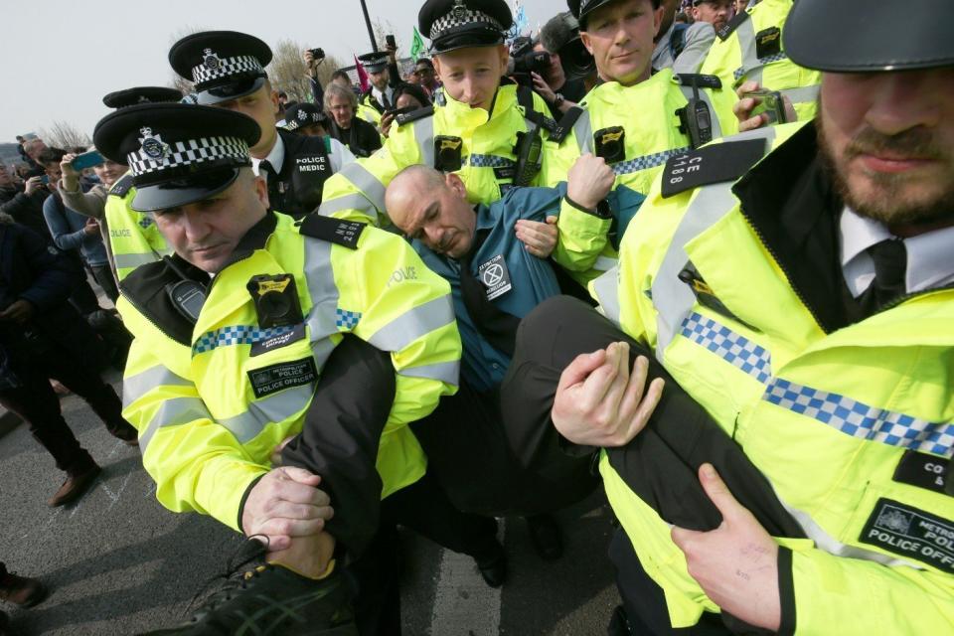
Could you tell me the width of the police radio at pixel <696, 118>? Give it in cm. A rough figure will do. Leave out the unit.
7

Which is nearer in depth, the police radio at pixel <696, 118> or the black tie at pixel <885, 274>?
black tie

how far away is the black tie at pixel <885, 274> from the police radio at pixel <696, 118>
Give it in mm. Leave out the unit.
704

